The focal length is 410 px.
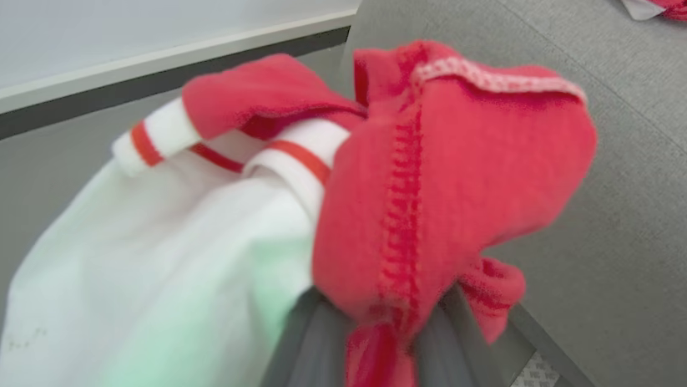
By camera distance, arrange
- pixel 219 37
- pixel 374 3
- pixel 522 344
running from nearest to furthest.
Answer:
pixel 374 3, pixel 522 344, pixel 219 37

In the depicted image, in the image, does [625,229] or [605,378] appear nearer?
[625,229]

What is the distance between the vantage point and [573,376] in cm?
44.1

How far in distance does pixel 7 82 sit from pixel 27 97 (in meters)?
0.03

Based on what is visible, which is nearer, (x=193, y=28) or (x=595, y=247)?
(x=595, y=247)

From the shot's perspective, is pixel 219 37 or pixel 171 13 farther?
pixel 219 37

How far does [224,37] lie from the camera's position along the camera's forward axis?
0.62 meters

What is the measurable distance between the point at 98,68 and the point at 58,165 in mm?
131

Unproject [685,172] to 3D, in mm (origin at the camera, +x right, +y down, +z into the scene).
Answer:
(261, -15, 288)

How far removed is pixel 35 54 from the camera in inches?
18.51

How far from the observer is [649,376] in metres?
0.35

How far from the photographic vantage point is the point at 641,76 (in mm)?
310

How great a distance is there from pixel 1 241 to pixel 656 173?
0.64 metres

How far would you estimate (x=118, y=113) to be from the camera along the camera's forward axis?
0.58 meters

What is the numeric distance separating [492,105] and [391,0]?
0.38 meters

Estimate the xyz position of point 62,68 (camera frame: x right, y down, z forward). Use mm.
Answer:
(-343, -153, 502)

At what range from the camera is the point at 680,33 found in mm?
333

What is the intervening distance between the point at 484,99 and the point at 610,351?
15.90 inches

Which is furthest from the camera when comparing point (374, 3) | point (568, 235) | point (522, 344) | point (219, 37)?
point (219, 37)

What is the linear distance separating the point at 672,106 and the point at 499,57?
0.14 m

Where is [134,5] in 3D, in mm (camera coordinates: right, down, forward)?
(-255, -230, 498)

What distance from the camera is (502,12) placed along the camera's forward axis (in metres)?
0.35

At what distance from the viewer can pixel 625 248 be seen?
1.051 ft
